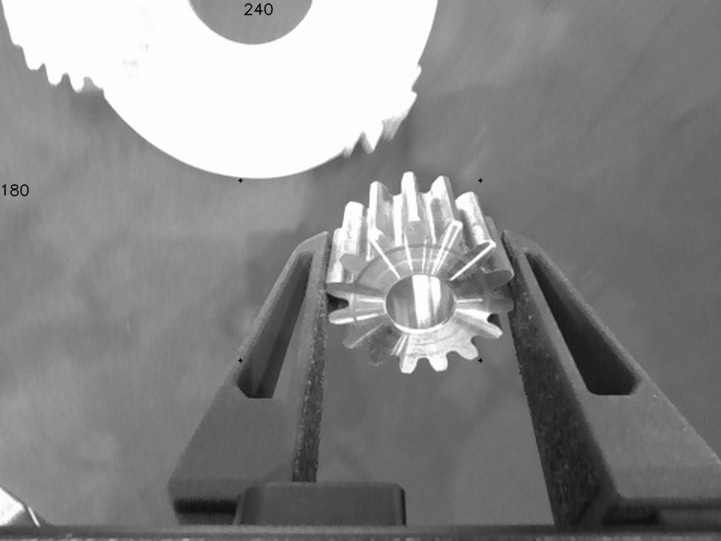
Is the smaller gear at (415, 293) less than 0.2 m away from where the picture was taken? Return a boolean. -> True
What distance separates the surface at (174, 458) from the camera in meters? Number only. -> 0.250
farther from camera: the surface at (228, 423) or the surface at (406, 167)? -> surface at (406, 167)
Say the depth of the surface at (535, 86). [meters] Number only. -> 0.191
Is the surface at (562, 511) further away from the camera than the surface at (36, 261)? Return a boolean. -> False
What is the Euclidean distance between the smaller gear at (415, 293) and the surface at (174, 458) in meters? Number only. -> 0.201
